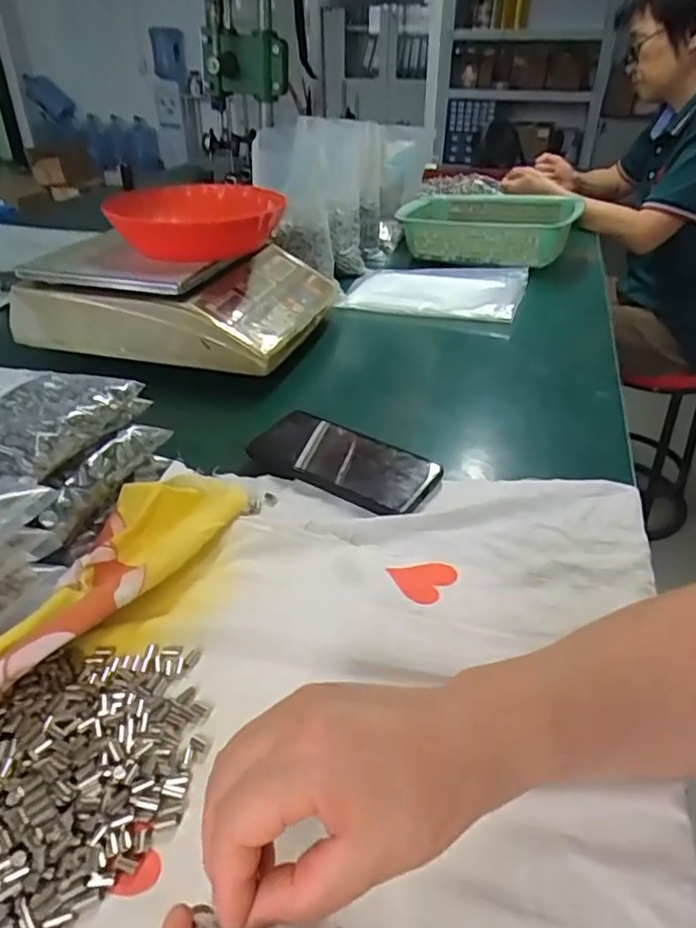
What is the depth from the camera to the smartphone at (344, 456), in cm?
53.1
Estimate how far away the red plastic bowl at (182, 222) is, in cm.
74.7
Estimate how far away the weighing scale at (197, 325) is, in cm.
79.6
